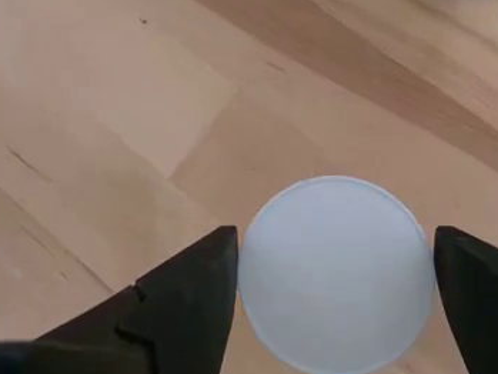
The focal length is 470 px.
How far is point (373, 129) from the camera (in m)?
0.183
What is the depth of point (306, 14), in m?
0.193
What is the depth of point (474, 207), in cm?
17.5
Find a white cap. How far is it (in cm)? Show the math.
Pixel: (334, 261)
Opposite edges: (291, 186), (381, 366)
Apparent span = sqrt((381 - 291)^2 + (366 - 186)^2) = 201 px
True span ≈ 4.5 cm
Depth = focal length * true span / apparent span = 470 * 4.5 / 201 = 10.5 cm
